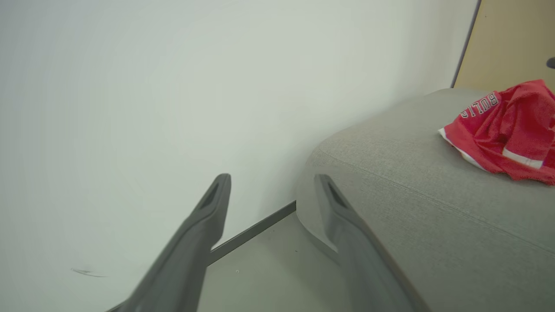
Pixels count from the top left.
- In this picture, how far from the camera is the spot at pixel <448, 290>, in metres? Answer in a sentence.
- The range from the camera to the spot at pixel <448, 290> is 0.306 m.
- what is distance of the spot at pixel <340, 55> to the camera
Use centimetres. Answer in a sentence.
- Seen from the camera, the spot at pixel <340, 55> lies at a depth of 58.8 cm.
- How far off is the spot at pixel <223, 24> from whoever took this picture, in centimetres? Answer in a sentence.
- The spot at pixel <223, 24> sits 36.7 cm from the camera.
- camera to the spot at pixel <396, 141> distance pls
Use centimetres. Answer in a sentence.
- The depth of the spot at pixel <396, 141> is 43.6 cm.
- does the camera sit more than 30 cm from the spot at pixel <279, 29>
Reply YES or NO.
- YES
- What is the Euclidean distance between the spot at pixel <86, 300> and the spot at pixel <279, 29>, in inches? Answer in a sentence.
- The spot at pixel <86, 300> and the spot at pixel <279, 29> sit about 27.4 in from each other.
